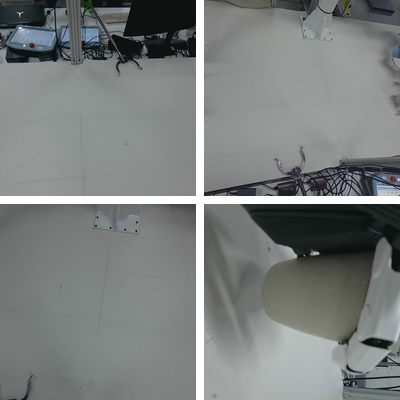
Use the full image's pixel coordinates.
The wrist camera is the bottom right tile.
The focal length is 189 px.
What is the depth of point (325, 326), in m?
0.116
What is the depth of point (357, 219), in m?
0.073
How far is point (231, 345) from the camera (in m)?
0.152
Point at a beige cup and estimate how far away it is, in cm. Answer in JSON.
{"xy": [314, 302], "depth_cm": 11.6}
